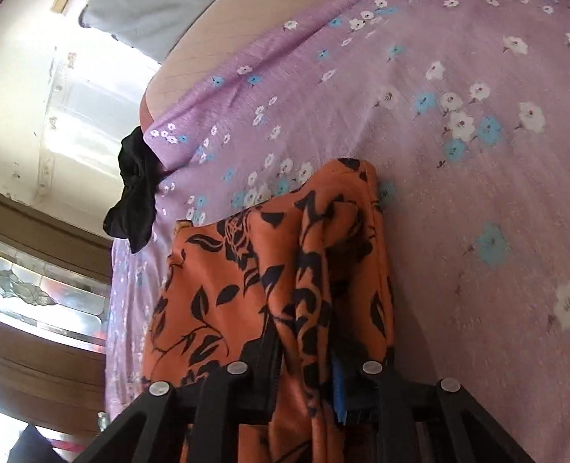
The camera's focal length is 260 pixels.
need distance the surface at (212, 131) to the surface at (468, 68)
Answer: About 425 mm.
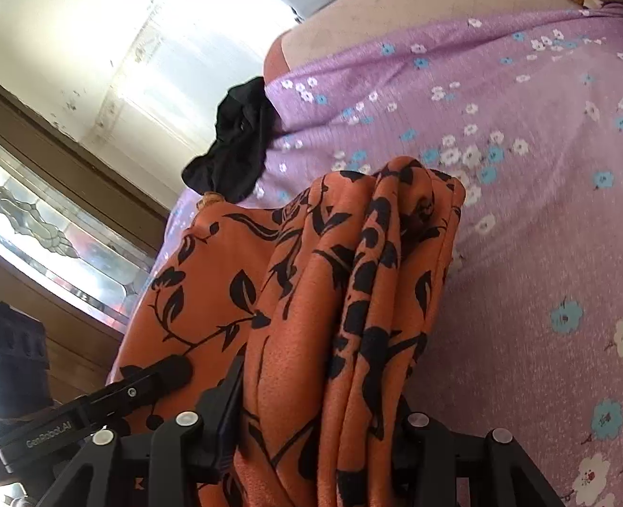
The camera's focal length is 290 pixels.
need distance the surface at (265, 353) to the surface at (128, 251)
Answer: About 1198 mm.
